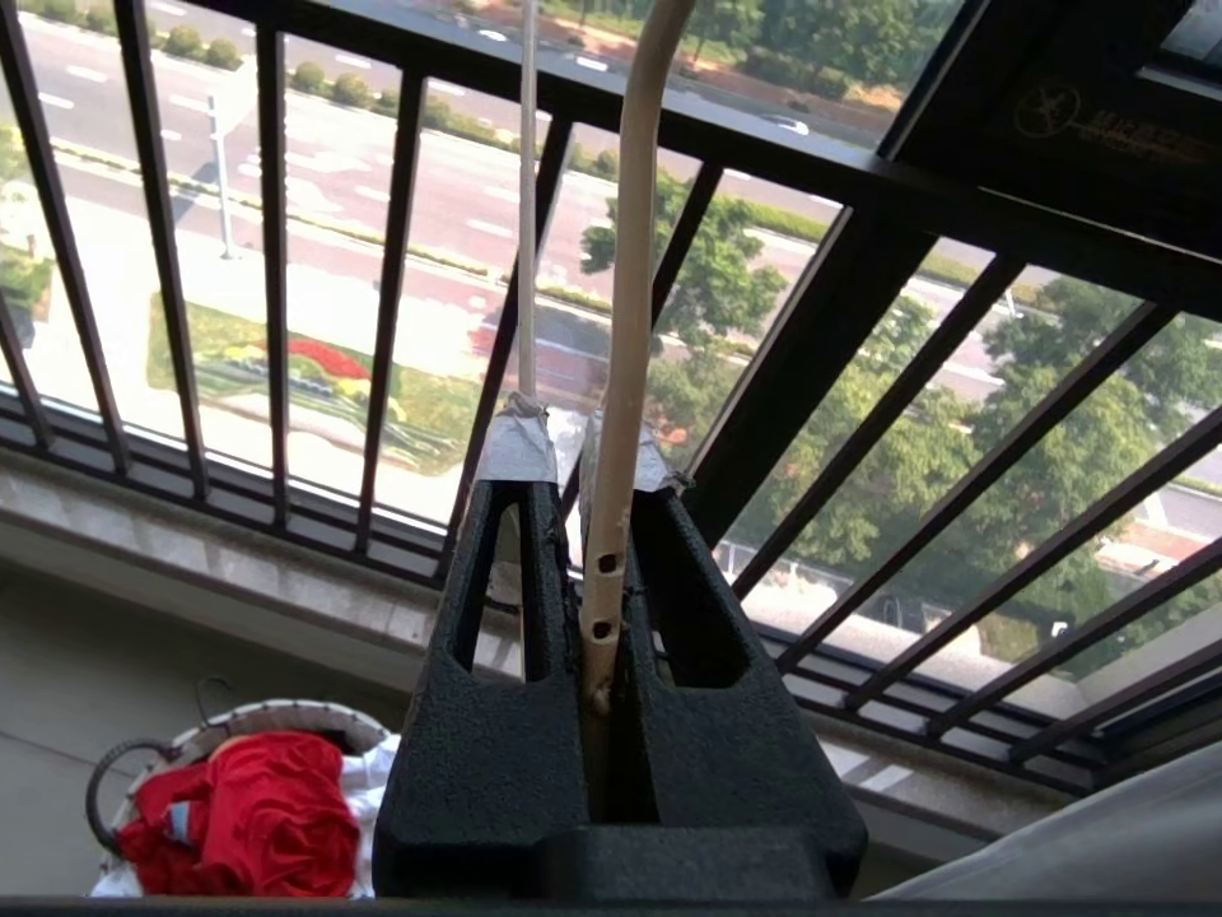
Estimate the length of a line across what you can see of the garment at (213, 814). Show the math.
True size ≈ 23.3 cm
Endpoints: (139, 814), (350, 814)
Size in the image = 350 − 139 = 211 px
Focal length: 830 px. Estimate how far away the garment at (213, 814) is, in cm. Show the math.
Distance = focal length × true size / size in the image = 830 × 23.3 / 211 = 91.7 cm
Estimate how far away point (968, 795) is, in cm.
117.0
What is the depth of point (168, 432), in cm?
120.4
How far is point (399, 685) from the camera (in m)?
1.310
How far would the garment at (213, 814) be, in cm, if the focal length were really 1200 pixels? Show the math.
Distance = focal length × true size / size in the image = 1200 × 23.3 / 211 = 132.5 cm
